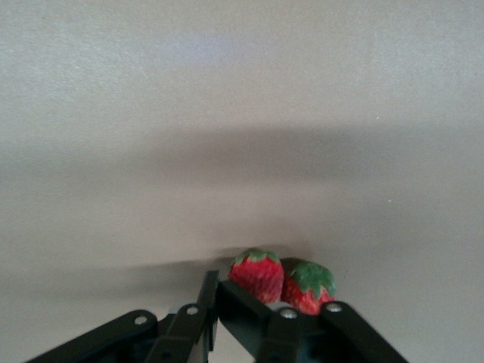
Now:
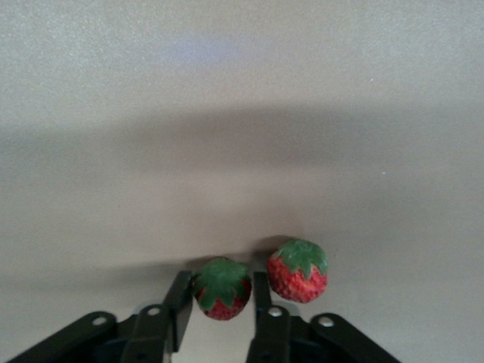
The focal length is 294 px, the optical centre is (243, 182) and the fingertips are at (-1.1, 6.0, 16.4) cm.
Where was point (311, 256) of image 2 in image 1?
[321, 278]
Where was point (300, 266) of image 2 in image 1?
[311, 286]
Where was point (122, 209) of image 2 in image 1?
[142, 218]
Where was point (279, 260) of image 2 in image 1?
[291, 280]
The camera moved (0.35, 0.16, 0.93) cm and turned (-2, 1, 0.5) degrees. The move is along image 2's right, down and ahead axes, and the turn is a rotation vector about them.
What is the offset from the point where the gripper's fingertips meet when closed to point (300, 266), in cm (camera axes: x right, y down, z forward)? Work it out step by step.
In image 1: (311, 286)
Lens distortion: small
Corrected for the turn = (311, 286) rotated by (2, -1, -0.5) degrees = (306, 274)
Disparity in y = 274 − 266 = 8 px, too small to triangulate
Depth ≈ 14.6 cm
Right of the camera = (x − centre x) × depth ÷ focal length = (300 − 243) × 14.6 ÷ 294 = 2.8 cm
Down from the camera = (y − centre y) × depth ÷ focal length = (266 − 182) × 14.6 ÷ 294 = 4.2 cm
From the fingertips = (right, down, depth) − fingertips = (2.8, 4.2, 14.6) − (-1.1, 6.0, 16.4) = (3.9, -1.8, -1.8) cm
Between the fingers? no
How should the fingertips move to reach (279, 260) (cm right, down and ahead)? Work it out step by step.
In image 1: (291, 280)
Lens distortion: small
Corrected for the turn = (291, 280) rotated by (2, -1, -0.5) degrees = (286, 268)
Disparity in y = 268 − 260 = 8 px, too small to triangulate
Depth ≈ 15.0 cm
Right of the camera = (x − centre x) × depth ÷ focal length = (279 − 243) × 15.0 ÷ 294 = 1.8 cm
Down from the camera = (y − centre y) × depth ÷ focal length = (260 − 182) × 15.0 ÷ 294 = 4.0 cm
From the fingertips = (right, down, depth) − fingertips = (1.8, 4.0, 15.0) − (-1.1, 6.0, 16.4) = (2.9, -2.0, -1.4) cm
Between the fingers? no
